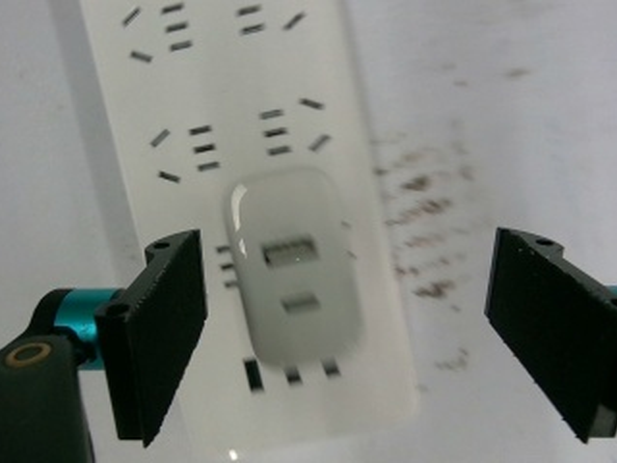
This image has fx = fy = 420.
distance between the spot at 124,105 and the strip seen at 222,116: 3.4 centimeters.
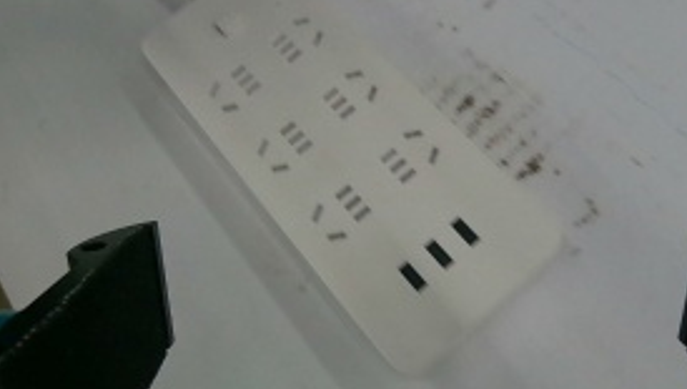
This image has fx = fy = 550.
distance between the strip seen at 349,154 and the spot at 422,262: 5.8 centimeters.
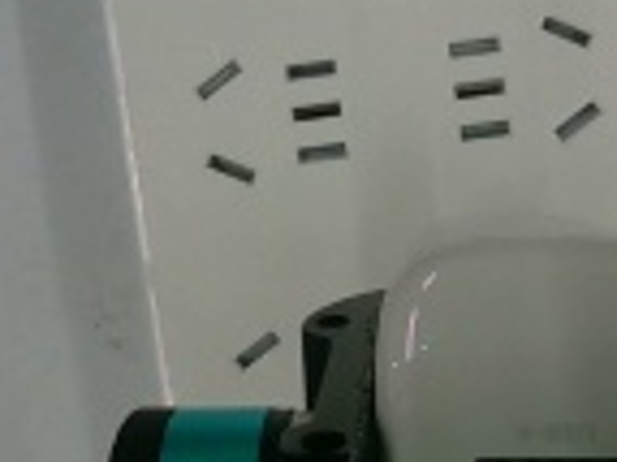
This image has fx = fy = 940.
distance between the spot at 347,377 and the spot at 157,161: 7.1 centimeters.
